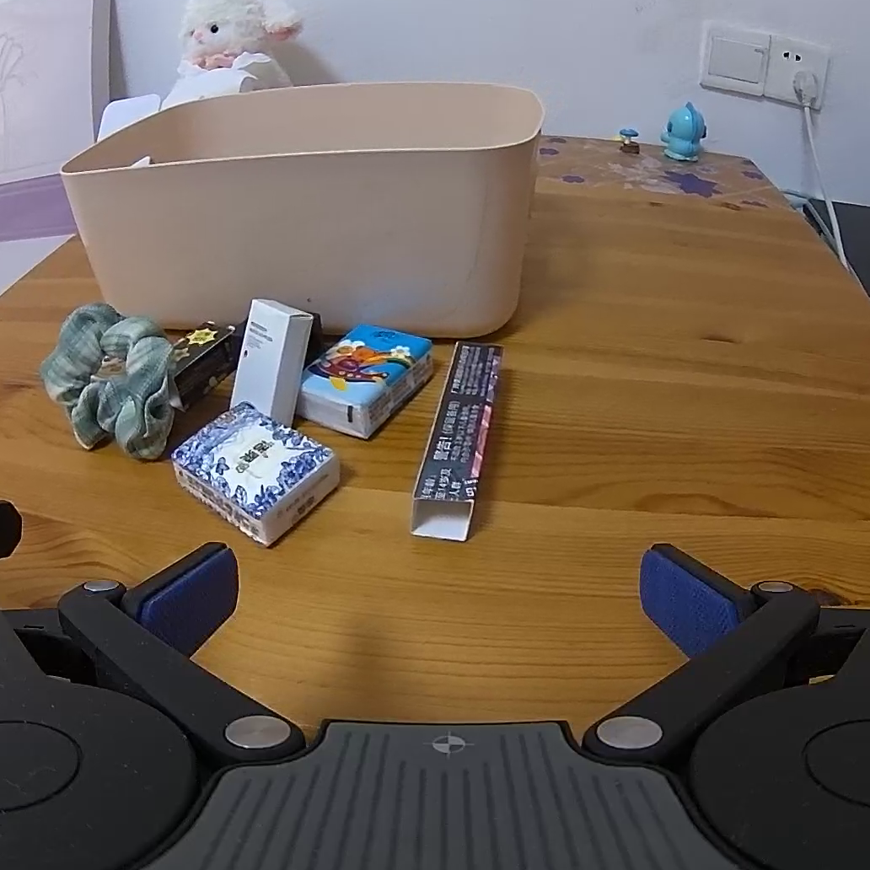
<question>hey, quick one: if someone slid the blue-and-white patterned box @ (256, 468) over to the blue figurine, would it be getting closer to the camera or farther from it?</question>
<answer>farther</answer>
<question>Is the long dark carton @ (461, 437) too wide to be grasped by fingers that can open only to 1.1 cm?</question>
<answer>yes</answer>
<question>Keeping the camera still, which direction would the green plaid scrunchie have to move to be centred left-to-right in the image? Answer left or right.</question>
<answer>right</answer>
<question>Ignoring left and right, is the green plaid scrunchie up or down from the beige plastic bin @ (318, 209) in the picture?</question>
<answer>down</answer>
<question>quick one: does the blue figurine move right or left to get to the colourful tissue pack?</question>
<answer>left</answer>
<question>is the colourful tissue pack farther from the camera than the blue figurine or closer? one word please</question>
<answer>closer</answer>
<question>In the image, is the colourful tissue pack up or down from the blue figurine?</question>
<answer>down</answer>
